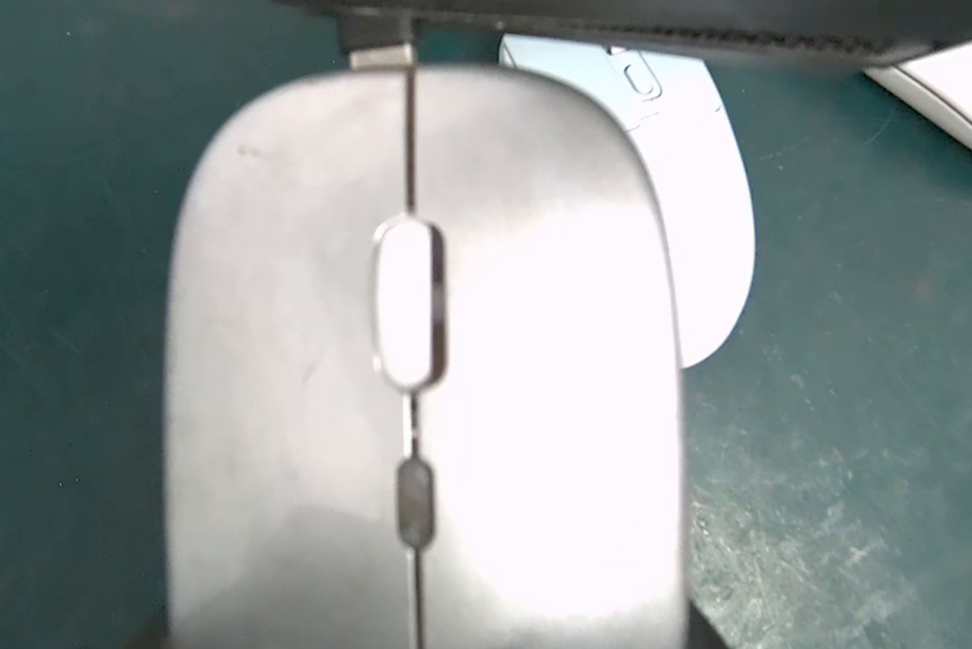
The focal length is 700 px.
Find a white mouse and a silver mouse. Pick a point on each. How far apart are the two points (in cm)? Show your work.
White mouse: pixel (711, 271), depth ≈ 18.5 cm
Silver mouse: pixel (428, 487), depth ≈ 7.3 cm
Difference across the image ≈ 7.8 cm
Depth difference = 18.5 - 7.3 = 11.2 cm
Distance = √(difference across the image² + depth difference²) = √(7.8² + 11.2²) = 13.6 cm
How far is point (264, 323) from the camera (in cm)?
7.6
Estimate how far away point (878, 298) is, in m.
0.218
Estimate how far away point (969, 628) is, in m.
0.198
